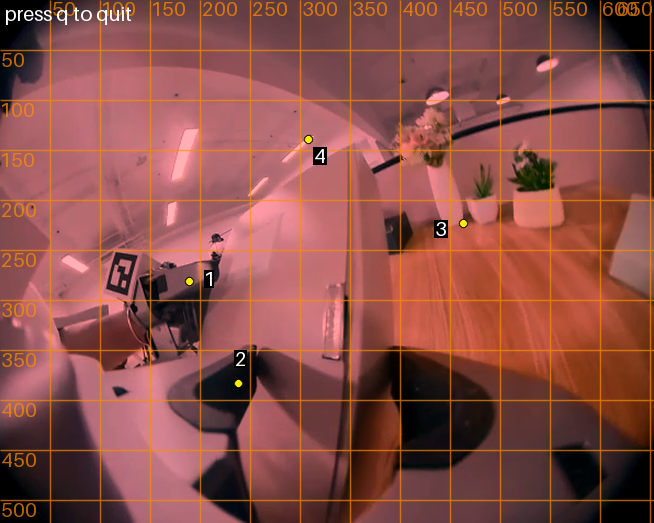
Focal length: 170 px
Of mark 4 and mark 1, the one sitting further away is mark 4.
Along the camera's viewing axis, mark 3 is 40.3 cm out.
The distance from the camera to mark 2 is 7.6 cm.
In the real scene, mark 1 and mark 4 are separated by 497.3 cm, point to point.
